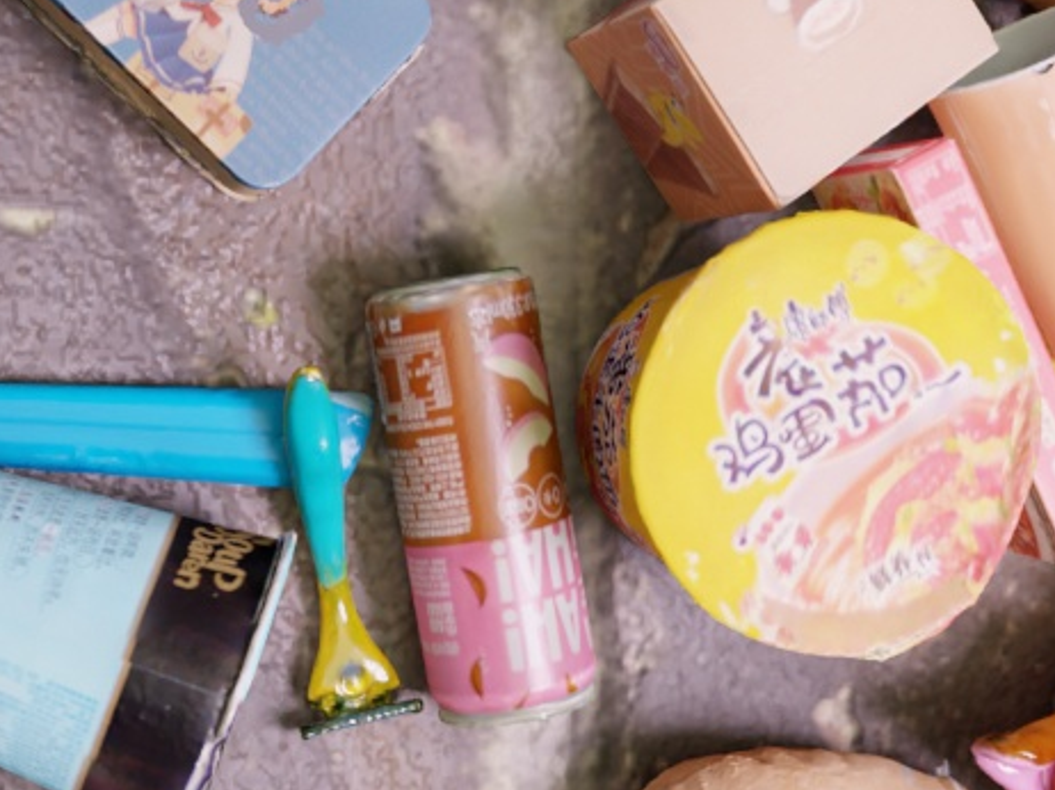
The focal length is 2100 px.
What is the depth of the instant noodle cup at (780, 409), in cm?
69.7
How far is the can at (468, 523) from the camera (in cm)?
70.0
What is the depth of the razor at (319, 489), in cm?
69.4
